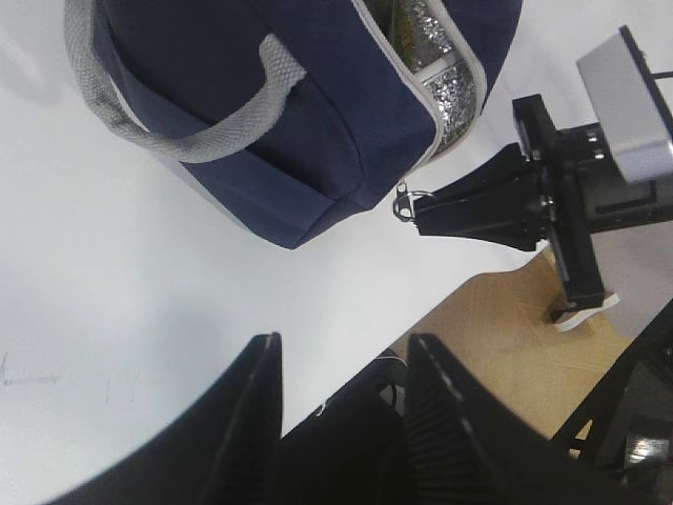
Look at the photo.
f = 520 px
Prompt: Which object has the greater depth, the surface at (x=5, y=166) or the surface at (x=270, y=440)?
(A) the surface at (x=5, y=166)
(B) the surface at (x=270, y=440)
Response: (A) the surface at (x=5, y=166)

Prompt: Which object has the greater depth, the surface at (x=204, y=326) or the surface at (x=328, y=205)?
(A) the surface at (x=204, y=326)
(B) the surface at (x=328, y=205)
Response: (A) the surface at (x=204, y=326)

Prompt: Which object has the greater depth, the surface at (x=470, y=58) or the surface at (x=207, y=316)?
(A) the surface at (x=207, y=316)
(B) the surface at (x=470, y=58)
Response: (A) the surface at (x=207, y=316)

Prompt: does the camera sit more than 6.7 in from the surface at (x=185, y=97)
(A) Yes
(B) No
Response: (A) Yes

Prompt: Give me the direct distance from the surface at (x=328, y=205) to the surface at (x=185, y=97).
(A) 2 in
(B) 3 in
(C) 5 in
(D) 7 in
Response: (B) 3 in

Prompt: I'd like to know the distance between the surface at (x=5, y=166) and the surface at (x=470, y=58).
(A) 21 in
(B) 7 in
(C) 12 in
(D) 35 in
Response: (C) 12 in

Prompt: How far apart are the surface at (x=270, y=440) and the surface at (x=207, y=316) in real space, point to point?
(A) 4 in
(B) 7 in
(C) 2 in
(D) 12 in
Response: (D) 12 in

